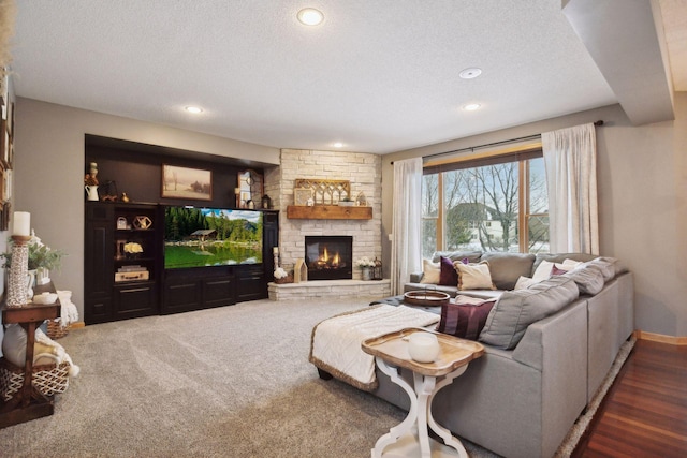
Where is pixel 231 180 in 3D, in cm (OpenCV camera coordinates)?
(-197, -85, 587)

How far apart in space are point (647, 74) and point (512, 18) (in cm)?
120

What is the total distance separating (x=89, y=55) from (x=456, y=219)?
4889mm

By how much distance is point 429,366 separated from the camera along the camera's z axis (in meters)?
1.42

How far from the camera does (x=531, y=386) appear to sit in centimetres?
154

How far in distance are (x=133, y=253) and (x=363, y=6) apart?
14.3ft

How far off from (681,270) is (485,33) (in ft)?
10.6

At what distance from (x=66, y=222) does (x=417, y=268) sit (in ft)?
15.9

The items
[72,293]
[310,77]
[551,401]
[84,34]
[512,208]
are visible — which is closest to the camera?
[551,401]

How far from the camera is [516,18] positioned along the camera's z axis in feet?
7.48

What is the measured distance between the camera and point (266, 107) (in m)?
3.91

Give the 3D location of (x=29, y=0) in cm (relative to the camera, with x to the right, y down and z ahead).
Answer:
(-198, -144, 212)

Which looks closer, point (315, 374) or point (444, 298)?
point (315, 374)

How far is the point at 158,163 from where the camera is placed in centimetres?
508

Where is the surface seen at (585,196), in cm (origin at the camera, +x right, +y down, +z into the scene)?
(280, -37, 387)

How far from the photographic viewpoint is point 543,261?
393cm

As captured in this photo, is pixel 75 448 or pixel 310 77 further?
pixel 310 77

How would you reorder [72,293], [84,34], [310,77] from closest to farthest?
[84,34] → [310,77] → [72,293]

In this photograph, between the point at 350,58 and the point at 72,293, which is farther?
the point at 72,293

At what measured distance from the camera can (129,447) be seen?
177cm

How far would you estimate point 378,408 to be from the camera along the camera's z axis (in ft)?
7.10

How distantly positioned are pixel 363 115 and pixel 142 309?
3895 millimetres

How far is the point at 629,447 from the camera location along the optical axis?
179cm
